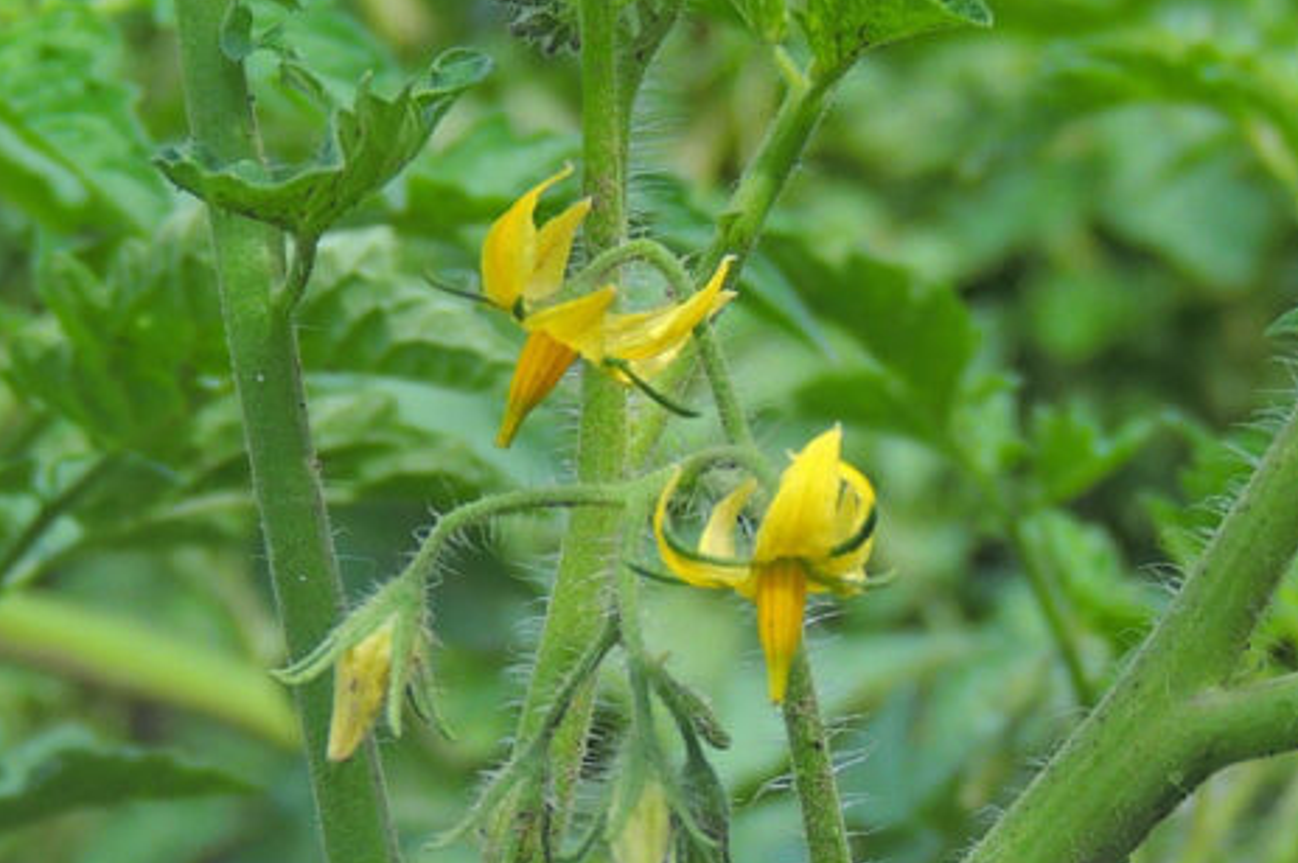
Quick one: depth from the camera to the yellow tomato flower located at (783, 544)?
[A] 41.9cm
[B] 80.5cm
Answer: [A] 41.9cm
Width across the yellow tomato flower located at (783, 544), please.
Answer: 2.2cm
